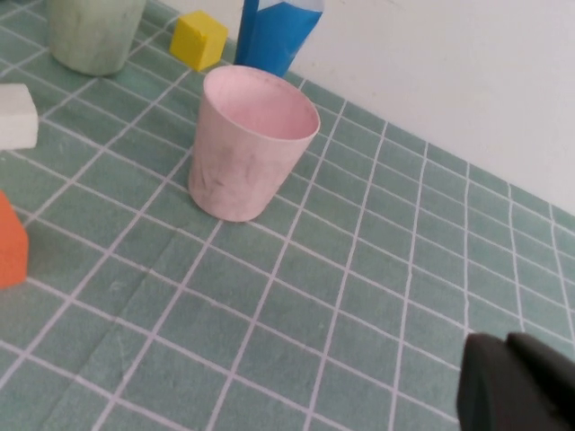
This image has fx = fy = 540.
**Estimate the distance between the camera and the point at 48,74. In cm, please. No need to be exact. Just the number.**
43

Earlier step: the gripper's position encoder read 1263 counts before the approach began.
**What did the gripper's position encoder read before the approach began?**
1263 counts.

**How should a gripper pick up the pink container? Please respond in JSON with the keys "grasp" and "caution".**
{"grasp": "Close the jaws across the rim or around the upper wall while keeping the container upright.", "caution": "Use moderate force and avoid knocking the neighbouring objects."}

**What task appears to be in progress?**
Probably tabletop object manipulation; the exact goal is unclear.

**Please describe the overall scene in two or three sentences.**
Several colourful objects rest on a green surface marked with a grid of pale lines, with a plain pale area beyond it. A pink cup stands open end up, with yellow and blue objects behind it and white and orange objects at the left edge. A dark, blurred object intrudes at the lower right corner.

**How far is the pink cup near 252,145 to the point at 419,353, in cm? No need to be exact. Just the number.**
18

**Say which is more distant from the camera: the point at 134,131 or the pink cup near 252,145.**
point at 134,131

